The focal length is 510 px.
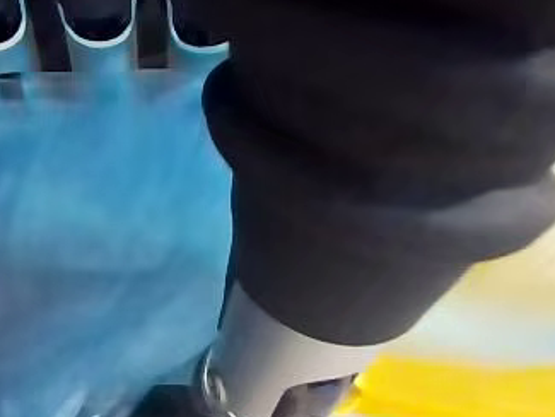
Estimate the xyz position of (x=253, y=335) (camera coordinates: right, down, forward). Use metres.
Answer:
(-0.006, 0.033, 0.131)

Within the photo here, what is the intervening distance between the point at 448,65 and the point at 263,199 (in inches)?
1.45

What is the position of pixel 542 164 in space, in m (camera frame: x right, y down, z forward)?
(0.039, -0.006, 0.084)

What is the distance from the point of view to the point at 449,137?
0.252ft

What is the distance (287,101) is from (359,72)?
0.01 m

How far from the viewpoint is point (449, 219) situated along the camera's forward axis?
88mm

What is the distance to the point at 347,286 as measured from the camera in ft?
0.35

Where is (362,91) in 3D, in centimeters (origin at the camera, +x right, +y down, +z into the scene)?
(1.2, -1.6, 7.5)

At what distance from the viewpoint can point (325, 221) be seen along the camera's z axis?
0.299ft

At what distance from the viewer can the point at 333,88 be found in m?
0.08

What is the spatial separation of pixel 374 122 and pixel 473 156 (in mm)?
15

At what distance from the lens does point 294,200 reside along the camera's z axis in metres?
0.09

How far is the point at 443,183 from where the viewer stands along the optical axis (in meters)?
0.08

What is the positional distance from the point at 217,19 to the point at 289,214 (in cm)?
3.5

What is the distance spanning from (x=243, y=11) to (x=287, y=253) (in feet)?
0.15

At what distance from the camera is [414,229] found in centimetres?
8.9

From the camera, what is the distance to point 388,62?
72 millimetres
